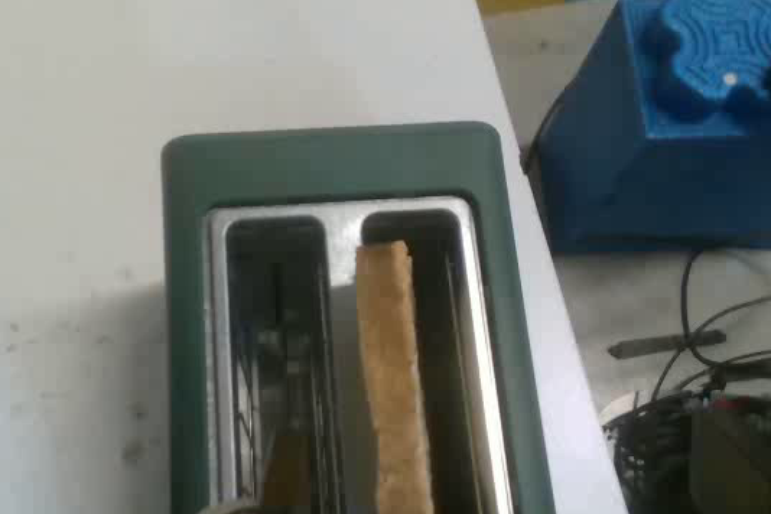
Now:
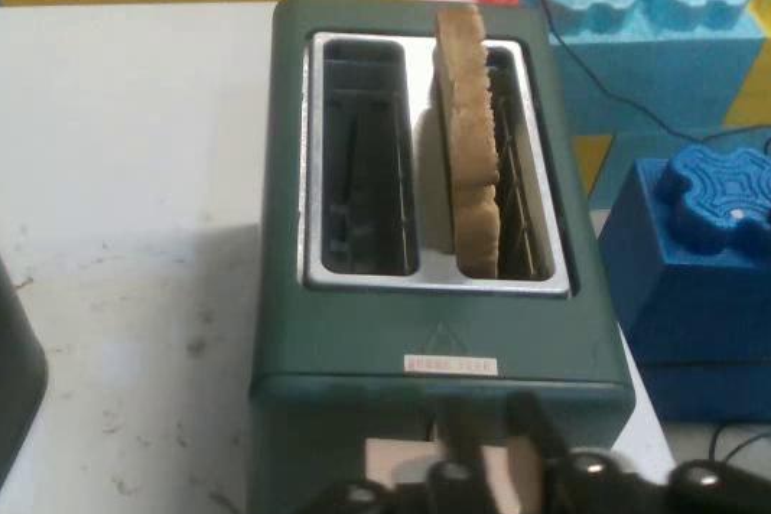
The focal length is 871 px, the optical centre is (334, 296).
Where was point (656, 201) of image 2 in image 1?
[642, 54]
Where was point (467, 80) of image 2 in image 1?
[394, 431]
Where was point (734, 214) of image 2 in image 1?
[726, 80]
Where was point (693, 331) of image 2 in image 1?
[673, 188]
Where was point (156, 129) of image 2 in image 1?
[55, 148]
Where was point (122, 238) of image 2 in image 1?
[33, 314]
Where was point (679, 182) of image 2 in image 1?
[668, 40]
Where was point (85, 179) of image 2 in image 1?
out of view
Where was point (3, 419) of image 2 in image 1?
out of view
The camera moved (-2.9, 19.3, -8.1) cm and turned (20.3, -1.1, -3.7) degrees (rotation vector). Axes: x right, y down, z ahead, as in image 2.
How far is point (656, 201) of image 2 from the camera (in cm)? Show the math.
Same point in image 1: (642, 54)
Lens distortion: small
With the camera's turn undone = (642, 54) rotated by (-20.3, 1.1, 3.7) degrees = (656, 388)
Parallax in y = 388 - 201 = 187 px
Pixels from centre = 388 - 296 = 92 px
Depth = (focal length * move down - pixels from centre * move ahead) / parallax = (871 * 19.3 - 92 * (-8.1)) / 187 = (16810.3 - (-745.2)) / 187 = 17555.5 / 187 = 93.9 cm
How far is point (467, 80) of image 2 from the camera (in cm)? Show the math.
Same point in image 1: (394, 431)
Lens distortion: small
With the camera's turn undone = (394, 431) rotated by (-20.3, 1.1, 3.7) degrees = (399, 786)
Parallax in y = 786 - 80 = 706 px
Pixels from centre = 786 - 296 = 490 px
Depth = (focal length * move down - pixels from centre * move ahead) / parallax = (871 * 19.3 - 490 * (-8.1)) / 706 = (16810.3 - (-3969)) / 706 = 20779.3 / 706 = 29.4 cm
